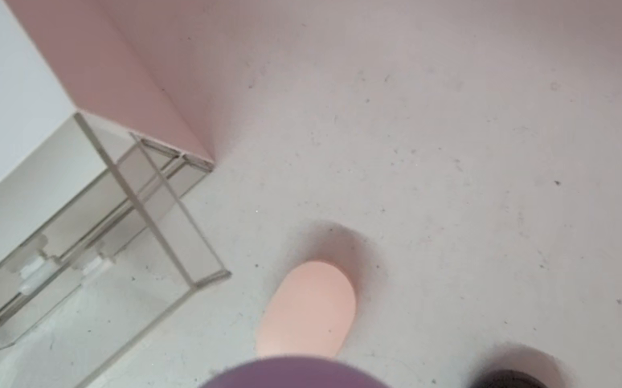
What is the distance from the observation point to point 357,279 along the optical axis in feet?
0.960

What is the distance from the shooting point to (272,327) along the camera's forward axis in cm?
27.1

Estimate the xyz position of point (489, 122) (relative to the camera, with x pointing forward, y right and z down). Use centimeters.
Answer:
(29.0, 9.6, -3.7)

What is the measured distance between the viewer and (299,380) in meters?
0.084

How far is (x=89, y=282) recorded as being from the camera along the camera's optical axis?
0.307m

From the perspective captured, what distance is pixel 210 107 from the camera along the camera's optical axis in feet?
1.001

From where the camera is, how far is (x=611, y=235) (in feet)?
0.922

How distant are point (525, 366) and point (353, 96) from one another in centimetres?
15.9

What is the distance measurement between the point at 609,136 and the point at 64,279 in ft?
1.003

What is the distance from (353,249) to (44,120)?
170mm

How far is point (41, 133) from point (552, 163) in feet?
0.794

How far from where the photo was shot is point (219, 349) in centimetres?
29.8

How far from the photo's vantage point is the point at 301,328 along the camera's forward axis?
270mm

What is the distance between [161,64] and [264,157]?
0.080 meters

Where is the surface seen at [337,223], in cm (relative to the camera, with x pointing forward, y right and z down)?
(29.5, 1.4, 1.4)

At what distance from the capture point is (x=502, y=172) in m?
0.288

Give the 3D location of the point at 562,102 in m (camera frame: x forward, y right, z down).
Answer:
(0.287, 0.134, -0.046)

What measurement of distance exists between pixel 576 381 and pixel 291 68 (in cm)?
21.3
